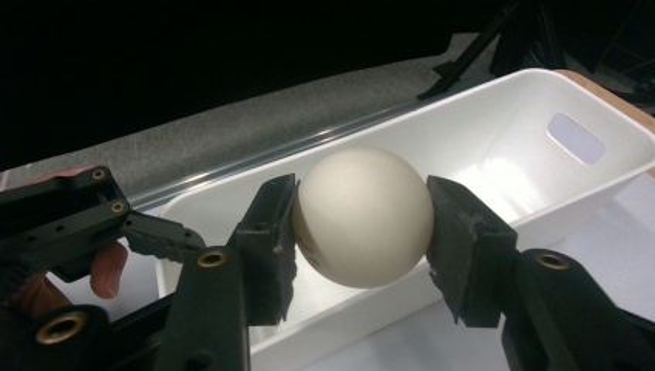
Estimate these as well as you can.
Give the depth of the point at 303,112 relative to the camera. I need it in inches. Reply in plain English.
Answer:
50.5 inches or so.
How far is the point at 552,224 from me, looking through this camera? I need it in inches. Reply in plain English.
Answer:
The camera is 7.7 inches from the point at 552,224.
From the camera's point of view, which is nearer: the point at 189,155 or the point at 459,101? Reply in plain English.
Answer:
Going with the point at 459,101.
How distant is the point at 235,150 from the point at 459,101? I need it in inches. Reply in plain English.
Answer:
I'd say 41.5 inches.
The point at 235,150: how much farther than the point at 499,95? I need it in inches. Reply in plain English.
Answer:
Approximately 37.6 inches.
